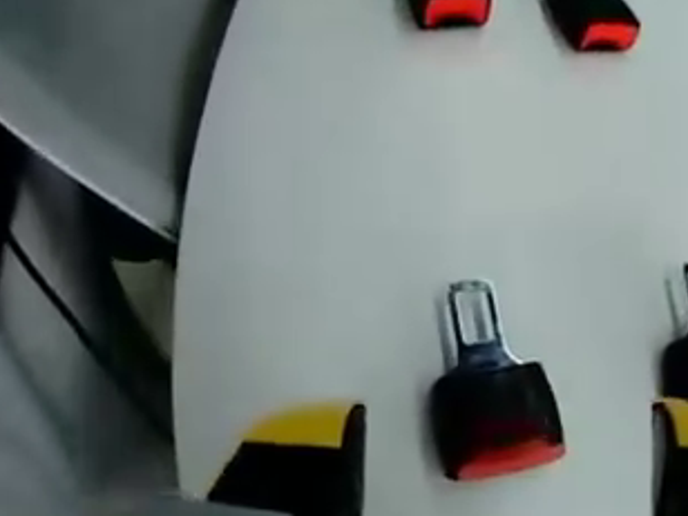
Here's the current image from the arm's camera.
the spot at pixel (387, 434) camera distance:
7.7in
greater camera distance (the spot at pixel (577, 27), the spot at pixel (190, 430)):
The spot at pixel (577, 27)
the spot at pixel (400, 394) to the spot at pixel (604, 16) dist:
10.3in
